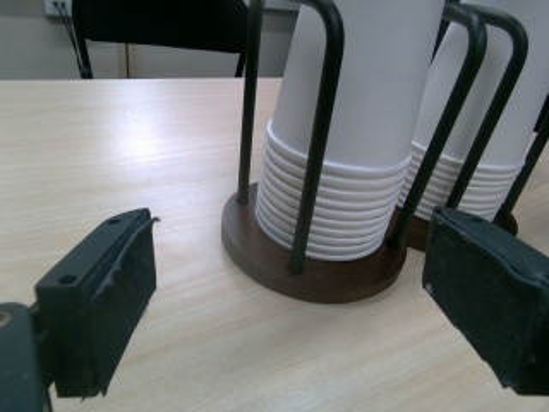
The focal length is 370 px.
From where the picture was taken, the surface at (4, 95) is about 355 millimetres away.
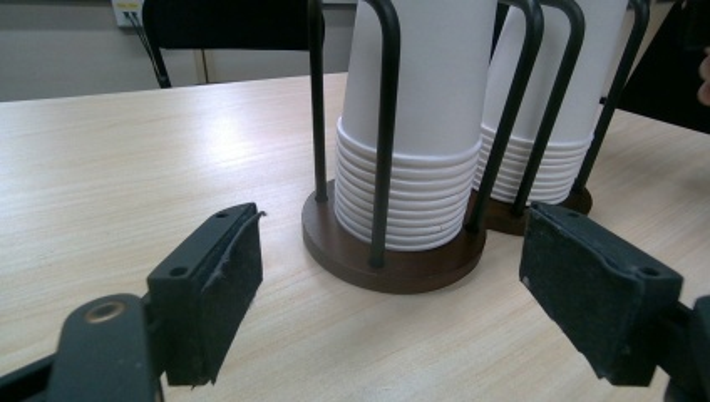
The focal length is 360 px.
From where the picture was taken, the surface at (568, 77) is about 178 millimetres away.
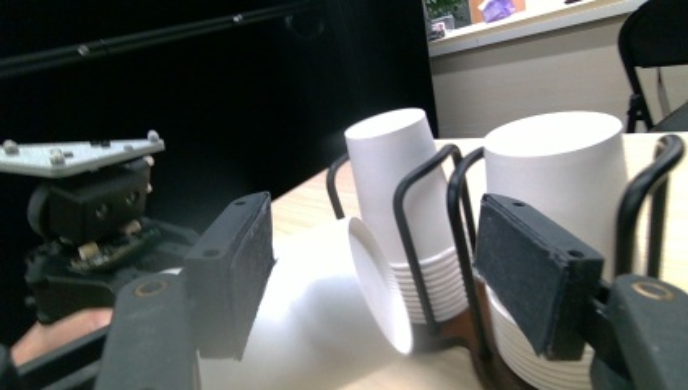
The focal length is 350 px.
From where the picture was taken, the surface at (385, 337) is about 108 millimetres away.
